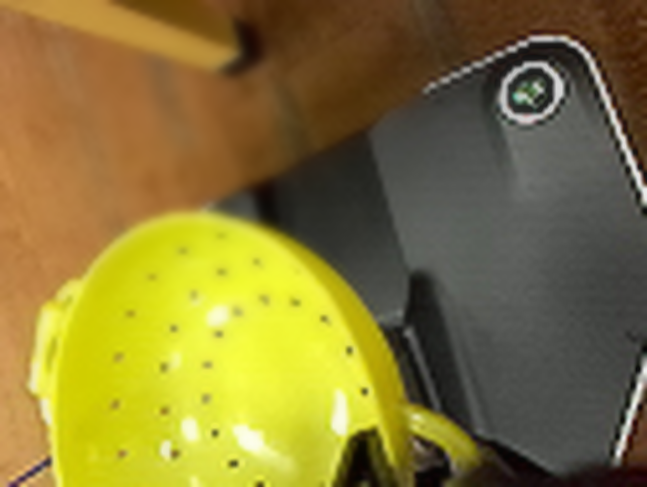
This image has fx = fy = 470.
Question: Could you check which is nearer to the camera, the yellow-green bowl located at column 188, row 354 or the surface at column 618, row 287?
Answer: The yellow-green bowl located at column 188, row 354.

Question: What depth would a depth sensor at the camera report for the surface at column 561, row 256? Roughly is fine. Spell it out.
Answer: Sixteen inches.

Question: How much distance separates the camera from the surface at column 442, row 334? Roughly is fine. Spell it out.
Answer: Eighteen inches.

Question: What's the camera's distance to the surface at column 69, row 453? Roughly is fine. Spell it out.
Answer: Six inches.

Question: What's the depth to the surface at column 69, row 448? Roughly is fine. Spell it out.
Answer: Six inches.

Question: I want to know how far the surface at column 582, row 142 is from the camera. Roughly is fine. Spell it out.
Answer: Fifteen inches.

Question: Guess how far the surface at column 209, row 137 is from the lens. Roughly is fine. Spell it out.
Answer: Forty inches.

